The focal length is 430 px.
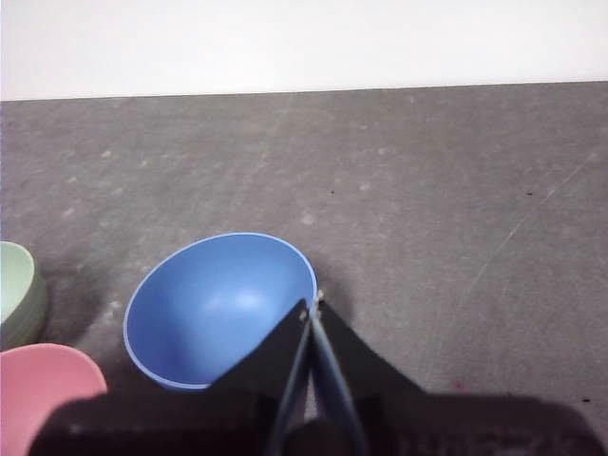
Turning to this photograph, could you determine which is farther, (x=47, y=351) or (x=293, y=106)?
(x=293, y=106)

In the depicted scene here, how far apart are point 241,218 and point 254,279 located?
13.1 centimetres

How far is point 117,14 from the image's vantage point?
2.403ft

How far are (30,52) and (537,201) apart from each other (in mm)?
894

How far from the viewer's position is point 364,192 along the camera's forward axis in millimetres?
527

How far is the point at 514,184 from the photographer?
1.654 ft

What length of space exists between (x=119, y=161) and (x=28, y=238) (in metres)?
0.17

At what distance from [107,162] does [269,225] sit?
0.31m

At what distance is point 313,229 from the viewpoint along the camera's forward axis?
0.49 meters

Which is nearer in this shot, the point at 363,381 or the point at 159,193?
the point at 363,381

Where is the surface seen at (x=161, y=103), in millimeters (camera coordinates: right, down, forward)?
(-275, -227, 791)

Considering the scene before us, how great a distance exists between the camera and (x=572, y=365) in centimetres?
33.5

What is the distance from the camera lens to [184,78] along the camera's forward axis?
79.0 centimetres

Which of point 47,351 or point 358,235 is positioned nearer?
point 47,351

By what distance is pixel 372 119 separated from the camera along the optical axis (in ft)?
2.17

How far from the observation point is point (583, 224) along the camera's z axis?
1.456 feet

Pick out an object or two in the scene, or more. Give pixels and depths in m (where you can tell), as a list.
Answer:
- green bowl (20, 290)
- red bowl (43, 393): 0.329 m

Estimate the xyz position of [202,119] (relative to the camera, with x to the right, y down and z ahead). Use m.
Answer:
(-0.183, -0.181, 0.721)
